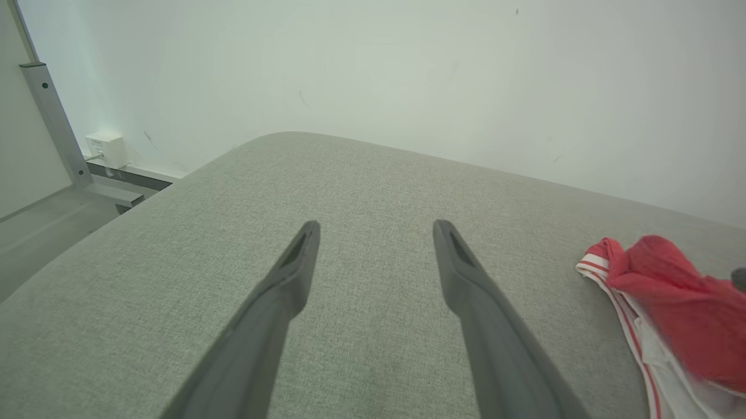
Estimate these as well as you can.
Report the longest visible dimension of the wall box. (Unit: mm)
110 mm.
From where this photo was taken, how far away is the garment? (Unit: mm)
200 mm.
Along the viewing direction, how far away is the wall box? (Unit: mm)
782 mm.
